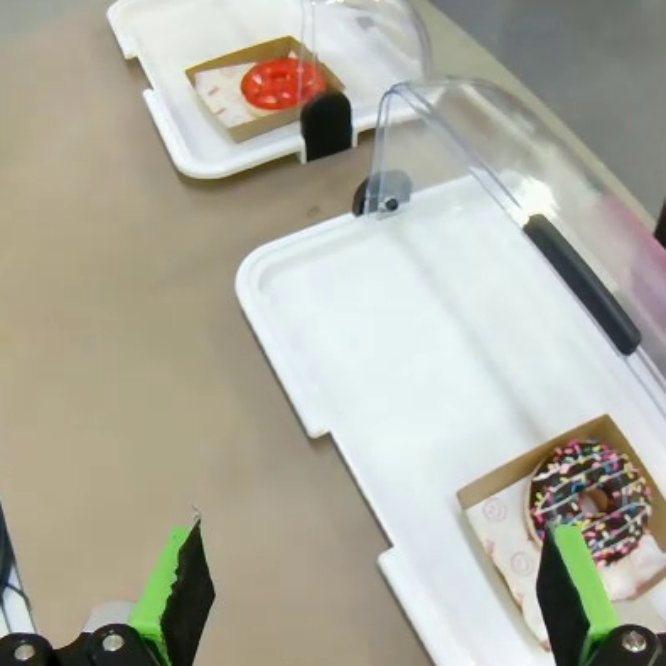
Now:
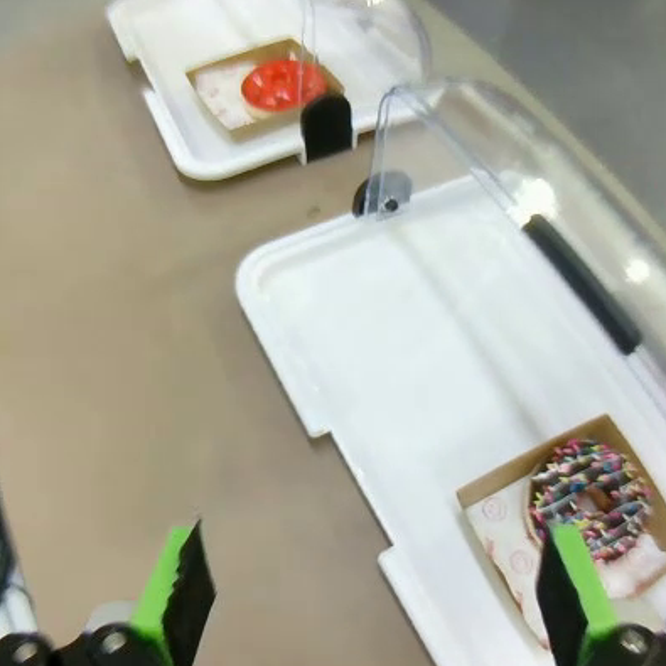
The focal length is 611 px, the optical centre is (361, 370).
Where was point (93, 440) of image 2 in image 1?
[92, 441]
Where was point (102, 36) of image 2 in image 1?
[101, 34]
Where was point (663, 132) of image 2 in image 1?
[663, 131]
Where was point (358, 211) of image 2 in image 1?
[358, 211]
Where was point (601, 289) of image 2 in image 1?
[601, 288]
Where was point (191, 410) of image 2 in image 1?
[190, 410]
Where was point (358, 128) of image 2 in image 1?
[358, 127]
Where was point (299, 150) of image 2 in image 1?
[298, 149]
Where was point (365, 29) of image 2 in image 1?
[364, 28]
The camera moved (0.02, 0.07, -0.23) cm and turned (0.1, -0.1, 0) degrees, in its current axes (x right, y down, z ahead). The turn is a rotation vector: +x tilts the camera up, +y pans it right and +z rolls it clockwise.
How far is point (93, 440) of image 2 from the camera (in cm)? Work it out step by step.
Match in image 1: (92, 441)
Lens distortion: too large to triangulate
Estimated depth ≈ 46.0 cm
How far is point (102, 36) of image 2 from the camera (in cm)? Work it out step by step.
Match in image 1: (101, 34)
Lens distortion: too large to triangulate
Estimated depth ≈ 73.1 cm
